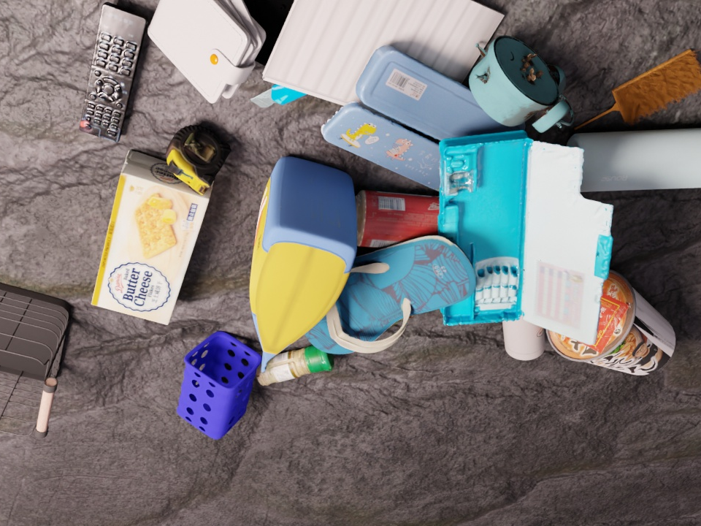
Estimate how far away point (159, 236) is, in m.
0.796
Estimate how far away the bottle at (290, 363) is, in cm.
95.8
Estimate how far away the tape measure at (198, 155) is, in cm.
74.5
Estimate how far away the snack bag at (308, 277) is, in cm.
78.1
